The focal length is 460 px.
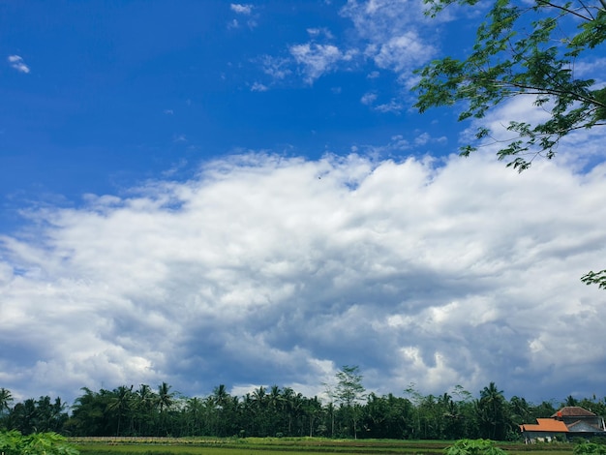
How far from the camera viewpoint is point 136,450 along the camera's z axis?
42.1 m

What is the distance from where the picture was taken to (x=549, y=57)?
25.9 ft

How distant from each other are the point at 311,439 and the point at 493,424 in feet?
97.1

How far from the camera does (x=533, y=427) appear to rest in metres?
73.8

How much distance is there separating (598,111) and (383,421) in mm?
76437

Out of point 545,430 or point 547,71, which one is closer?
point 547,71

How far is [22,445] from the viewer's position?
28.0 ft

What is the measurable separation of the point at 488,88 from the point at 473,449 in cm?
624

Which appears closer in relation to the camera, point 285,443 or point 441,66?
point 441,66

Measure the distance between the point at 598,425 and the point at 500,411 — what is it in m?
15.8

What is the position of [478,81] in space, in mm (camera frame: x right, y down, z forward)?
(3219, -2669, 8492)

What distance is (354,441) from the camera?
65.2m

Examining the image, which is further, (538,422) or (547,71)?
(538,422)

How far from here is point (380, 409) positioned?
3031 inches

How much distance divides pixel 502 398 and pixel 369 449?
39298 millimetres

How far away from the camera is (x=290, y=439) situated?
70.6 metres

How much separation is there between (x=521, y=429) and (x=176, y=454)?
61.2m

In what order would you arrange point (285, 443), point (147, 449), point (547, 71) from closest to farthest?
1. point (547, 71)
2. point (147, 449)
3. point (285, 443)

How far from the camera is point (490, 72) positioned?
8.34m

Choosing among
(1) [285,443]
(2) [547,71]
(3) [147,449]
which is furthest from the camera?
(1) [285,443]

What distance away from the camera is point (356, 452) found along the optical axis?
44938 millimetres

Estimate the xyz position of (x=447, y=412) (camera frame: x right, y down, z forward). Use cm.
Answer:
(2433, 3117, 7794)

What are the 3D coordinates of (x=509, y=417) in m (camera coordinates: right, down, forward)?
(34.00, 31.29, 76.25)
